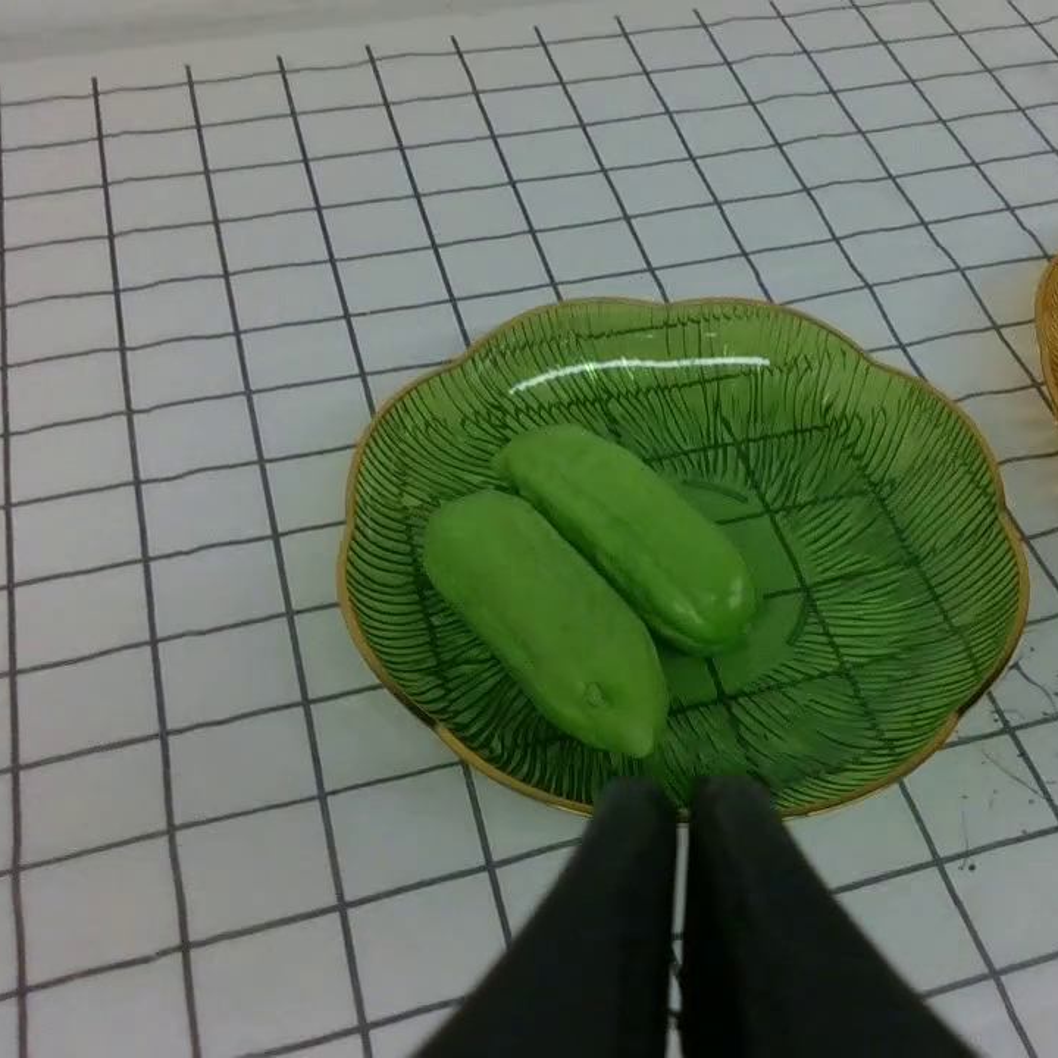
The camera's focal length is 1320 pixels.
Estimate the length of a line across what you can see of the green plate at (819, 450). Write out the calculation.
True size ≈ 24.7 cm
Edges: (341, 550), (1023, 560)
Size in the image = sqrt((1023 - 341)^2 + (560 - 550)^2) = 682 px
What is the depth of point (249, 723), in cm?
46.4
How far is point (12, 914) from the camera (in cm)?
41.6
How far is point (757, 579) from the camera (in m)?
0.515
